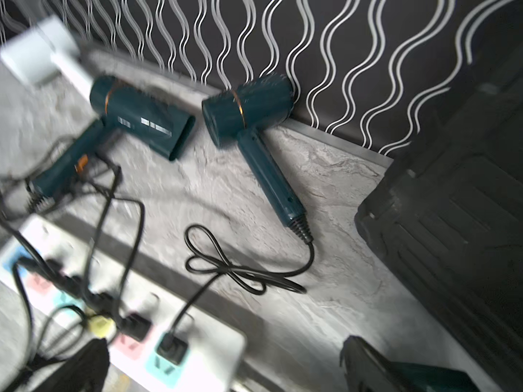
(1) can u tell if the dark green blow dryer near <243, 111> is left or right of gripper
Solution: Right.
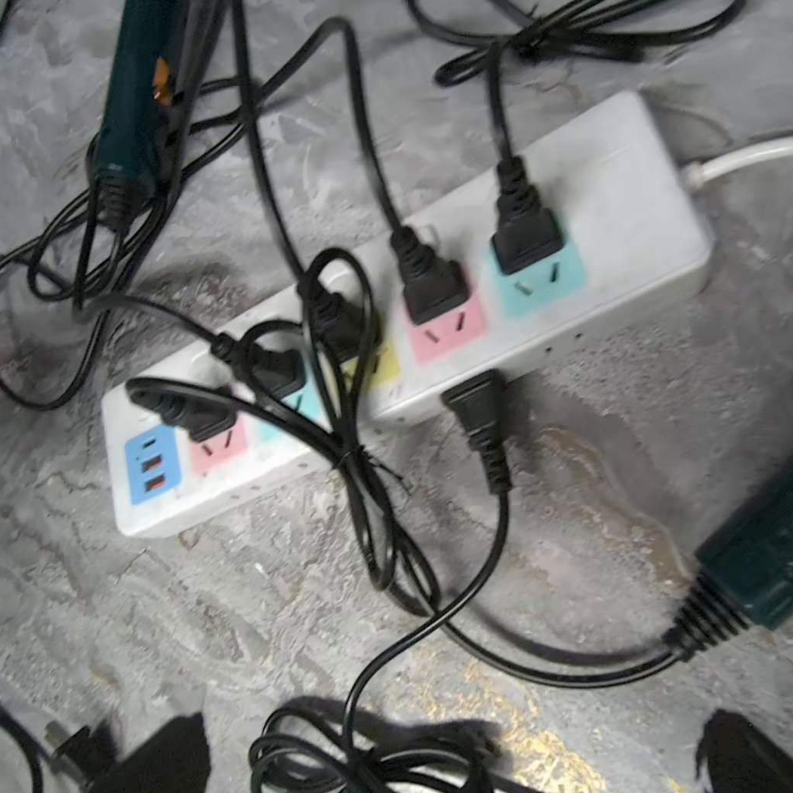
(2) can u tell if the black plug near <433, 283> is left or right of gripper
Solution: Left.
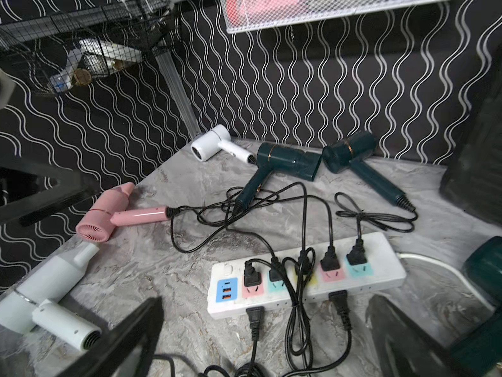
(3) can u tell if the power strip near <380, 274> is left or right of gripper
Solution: Right.
